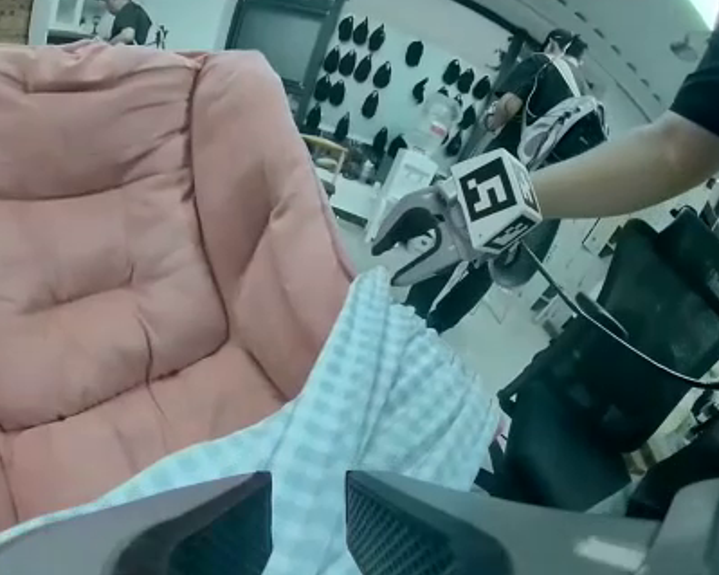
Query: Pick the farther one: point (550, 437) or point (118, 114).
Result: point (550, 437)
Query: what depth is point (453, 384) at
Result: approx. 27.5 cm
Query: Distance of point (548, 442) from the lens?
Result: approx. 52.7 cm
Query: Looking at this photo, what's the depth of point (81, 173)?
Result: approx. 24.0 cm
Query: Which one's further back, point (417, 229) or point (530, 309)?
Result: point (530, 309)
